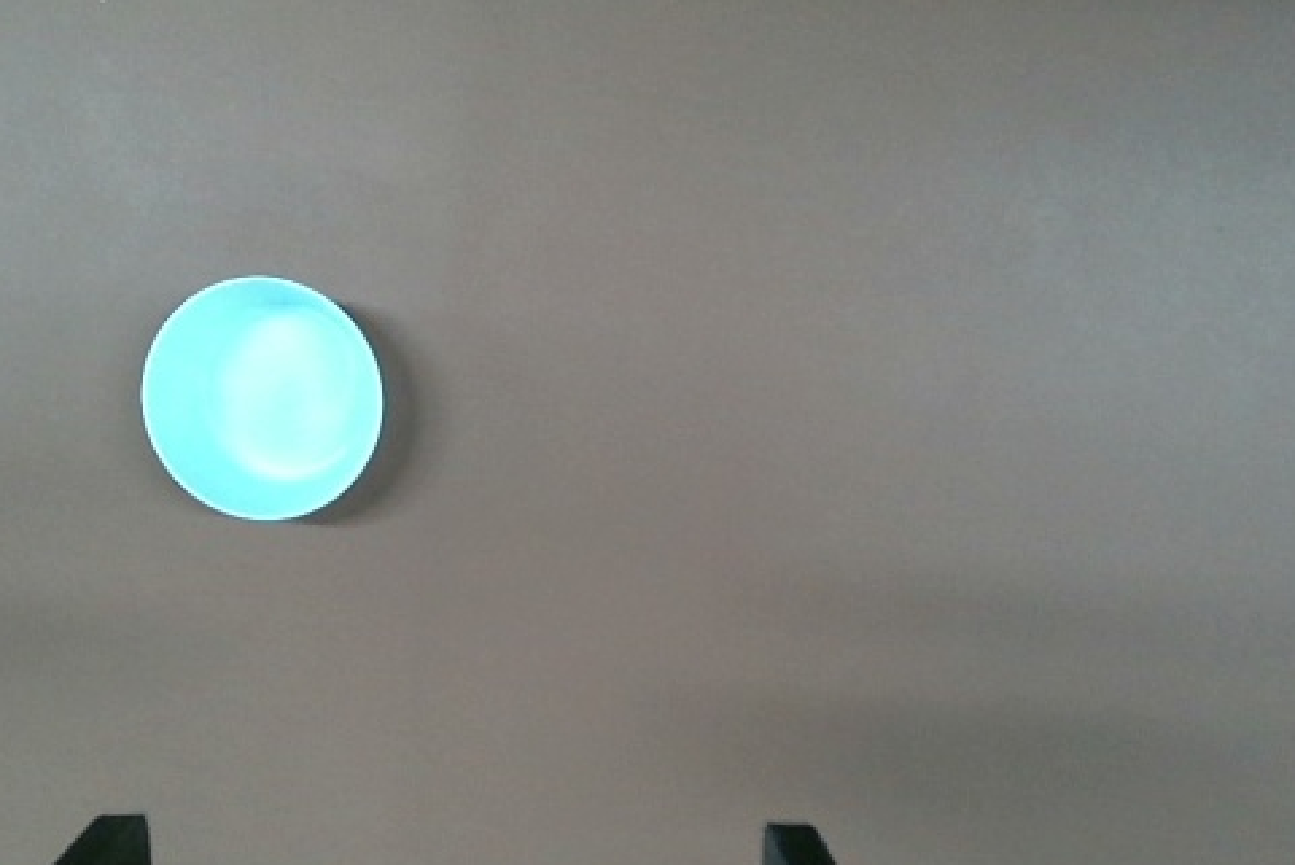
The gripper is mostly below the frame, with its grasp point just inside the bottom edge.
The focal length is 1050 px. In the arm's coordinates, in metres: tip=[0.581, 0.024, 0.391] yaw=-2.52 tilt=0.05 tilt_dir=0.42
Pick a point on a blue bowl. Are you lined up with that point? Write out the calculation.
Blue bowl: at (262, 394)
Spot straight below the gripper: (545, 502)
Error right in the image ~ -0.149 m
Error up in the image ~ 0.058 m
Image right, in the arm's axes = (cos(yaw), sin(yaw)) = (cos(-2.52), sin(-2.52)) = (-0.813, -0.582)
Image up, in the arm's axes = (-sin(yaw), cos(yaw)) = (0.582, -0.813)
Move = error right * image right + error up * image up = -0.149 * (-0.813, -0.582) + 0.058 * (0.582, -0.813) = (0.155, 0.040) m
Target = tip + move = (0.581, 0.024) + (0.155, 0.040) = (0.736, 0.064) m
Distance to move = sqrt(0.155**2 + 0.040**2) = 0.160 m
Lined up (within 0.02 m)? 0.160 >= 0.02, so no
